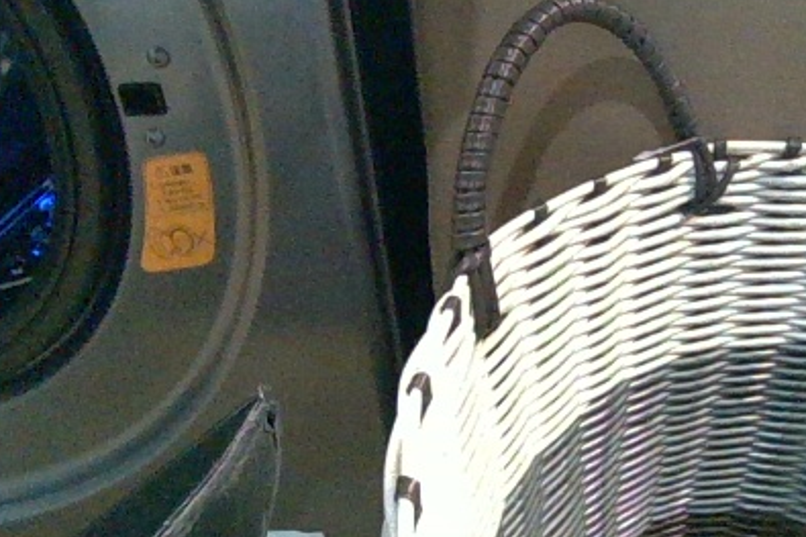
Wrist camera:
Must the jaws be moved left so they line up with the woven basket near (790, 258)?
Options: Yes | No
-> No
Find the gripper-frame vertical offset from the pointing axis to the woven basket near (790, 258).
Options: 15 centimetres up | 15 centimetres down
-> 15 centimetres down
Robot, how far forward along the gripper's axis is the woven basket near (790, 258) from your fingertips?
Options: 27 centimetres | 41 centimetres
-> 27 centimetres
